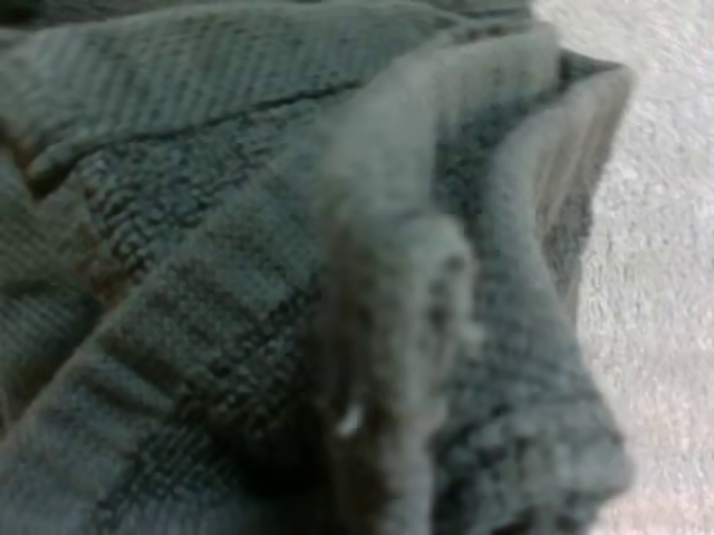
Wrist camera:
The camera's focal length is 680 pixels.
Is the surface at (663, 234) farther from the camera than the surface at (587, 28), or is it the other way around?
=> It's the surface at (663, 234).
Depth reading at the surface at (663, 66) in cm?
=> About 19.3 centimetres from the camera.
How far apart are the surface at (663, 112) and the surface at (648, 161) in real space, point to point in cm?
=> roughly 1.4 centimetres
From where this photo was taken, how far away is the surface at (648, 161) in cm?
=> 20.3 centimetres.
